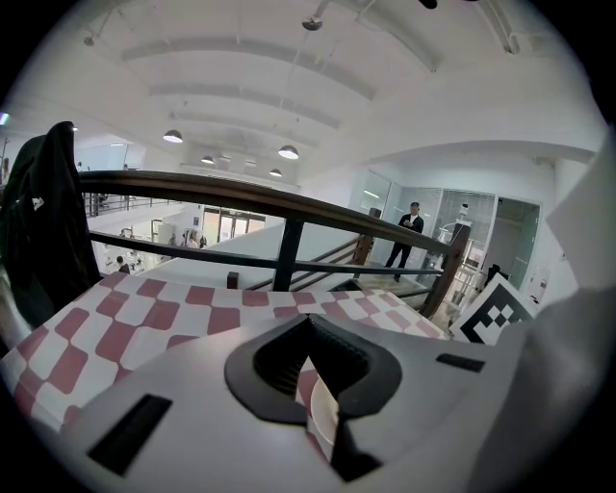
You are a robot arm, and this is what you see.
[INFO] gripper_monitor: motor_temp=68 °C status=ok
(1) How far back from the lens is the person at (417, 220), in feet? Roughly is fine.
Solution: 7 ft
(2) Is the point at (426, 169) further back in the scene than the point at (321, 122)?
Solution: nope
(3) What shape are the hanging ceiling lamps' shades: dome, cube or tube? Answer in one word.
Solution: Dome
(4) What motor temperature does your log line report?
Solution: The log line reports a motor temperature of 68 °C.
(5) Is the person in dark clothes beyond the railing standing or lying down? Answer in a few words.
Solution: Standing upright
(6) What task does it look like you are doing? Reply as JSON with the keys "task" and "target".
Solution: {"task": "reaching toward or handling an object on a checkered tablecloth", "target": "round white dish-like object"}
